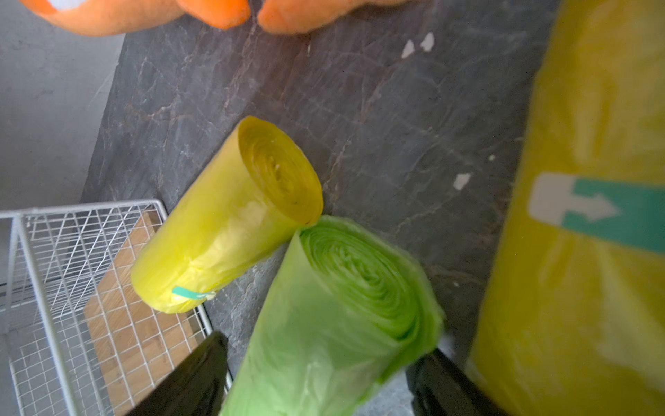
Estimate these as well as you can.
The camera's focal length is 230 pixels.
How far are the tips of the gripper jaws from the crumpled yellow roll @ (583, 216)? Answer in a sentence.
The crumpled yellow roll @ (583, 216) is 0.087 metres away.
